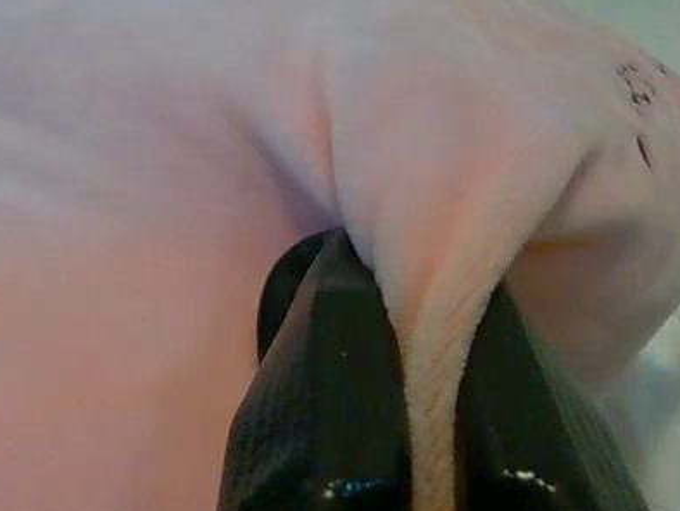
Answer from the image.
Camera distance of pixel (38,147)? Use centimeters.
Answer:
About 13 centimeters from the camera.
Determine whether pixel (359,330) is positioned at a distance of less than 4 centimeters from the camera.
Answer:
no
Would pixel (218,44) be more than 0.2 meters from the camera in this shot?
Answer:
no
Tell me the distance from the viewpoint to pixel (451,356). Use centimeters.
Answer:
Roughly 7 centimeters.
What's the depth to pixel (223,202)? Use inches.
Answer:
The depth is 5 inches.
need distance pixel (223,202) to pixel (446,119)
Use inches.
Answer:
Looks like 2 inches.
